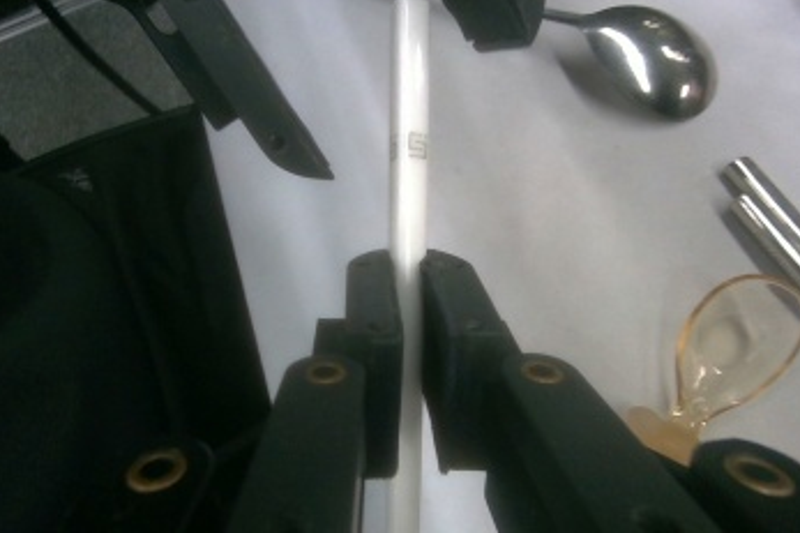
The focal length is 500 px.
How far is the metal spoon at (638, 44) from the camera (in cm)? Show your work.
Real size ≈ 2.7 cm
Edge pixels: (611, 73), (667, 15)
Apparent size = sqrt((667 - 611)^2 + (73 - 15)^2) = 81 px
Depth = focal length * real size / apparent size = 500 * 2.7 / 81 = 16.7 cm
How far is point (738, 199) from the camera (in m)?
0.166
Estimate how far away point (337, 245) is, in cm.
18.3
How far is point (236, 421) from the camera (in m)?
0.229
